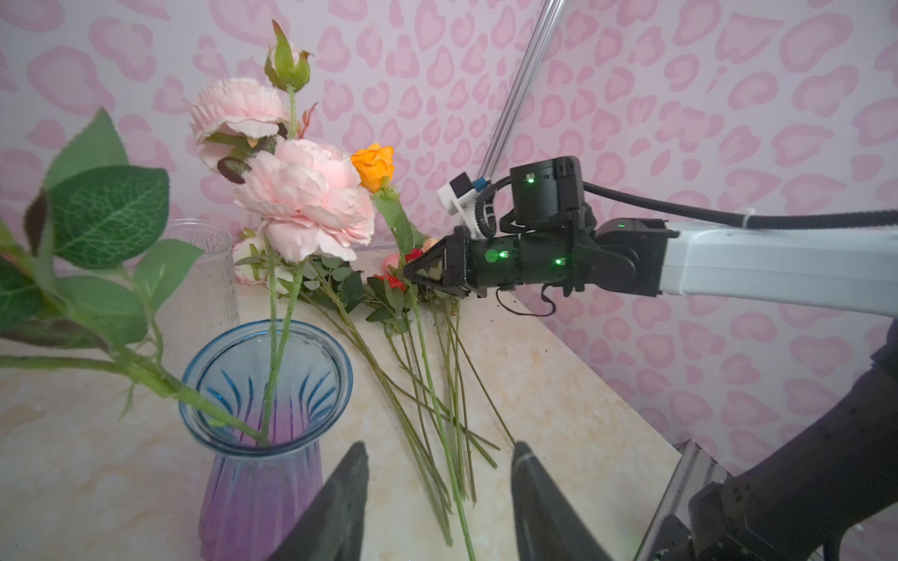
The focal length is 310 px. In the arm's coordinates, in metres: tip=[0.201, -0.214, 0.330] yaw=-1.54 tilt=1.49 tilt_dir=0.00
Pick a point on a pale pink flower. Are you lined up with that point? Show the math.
Pale pink flower: pixel (300, 188)
Going straight down, the gripper lands: below the image
Gap right in the image ~ -0.079 m
Gap up in the image ~ 0.108 m
Image right, in the arm's axes = (cos(yaw), sin(yaw)) = (cos(-1.54), sin(-1.54)) = (0.031, -1.000)
Image up, in the arm's axes = (-sin(yaw), cos(yaw)) = (1.000, 0.031)
Move = gap right * image right + gap up * image up = -0.079 * (0.031, -1.000) + 0.108 * (1.000, 0.031) = (0.106, 0.082) m
Goal = tip + move = (0.201, -0.214) + (0.106, 0.082) = (0.307, -0.132) m
Length of the move = sqrt(0.106**2 + 0.082**2) = 0.134 m
Lined up (within 0.02 m)? 0.134 >= 0.02, so no
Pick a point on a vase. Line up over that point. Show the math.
Vase: pixel (263, 485)
Going straight down, the gripper lands: below the image
Gap right in the image ~ -0.067 m
Gap up in the image ~ 0.070 m
Image right, in the arm's axes = (cos(yaw), sin(yaw)) = (cos(-1.54), sin(-1.54)) = (0.031, -1.000)
Image up, in the arm's axes = (-sin(yaw), cos(yaw)) = (1.000, 0.031)
Move = gap right * image right + gap up * image up = -0.067 * (0.031, -1.000) + 0.070 * (1.000, 0.031) = (0.068, 0.069) m
Goal = tip + move = (0.201, -0.214) + (0.068, 0.069) = (0.269, -0.145) m
Length of the move = sqrt(0.068**2 + 0.069**2) = 0.097 m
Lined up before the move (within 0.02 m)? 0.097 >= 0.02, so no
